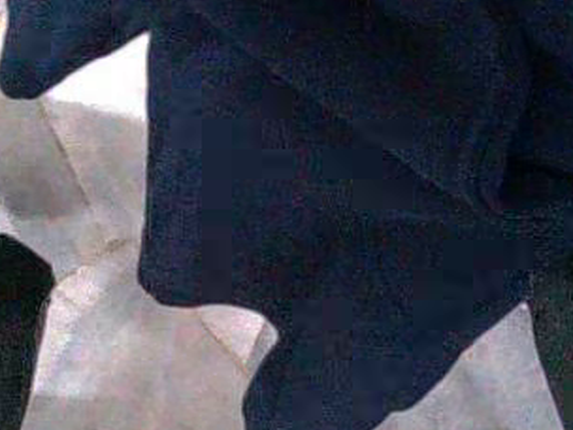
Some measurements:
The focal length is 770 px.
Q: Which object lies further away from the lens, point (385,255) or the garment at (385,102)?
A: Point (385,255).
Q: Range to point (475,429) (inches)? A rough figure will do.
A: Approx. 34 in.
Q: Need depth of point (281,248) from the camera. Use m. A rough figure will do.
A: Approx. 0.27 m.
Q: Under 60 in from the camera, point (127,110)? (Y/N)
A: Y.
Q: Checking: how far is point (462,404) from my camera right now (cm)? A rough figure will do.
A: Approx. 87 cm.
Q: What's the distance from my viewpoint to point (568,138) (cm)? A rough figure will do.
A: Approx. 17 cm.
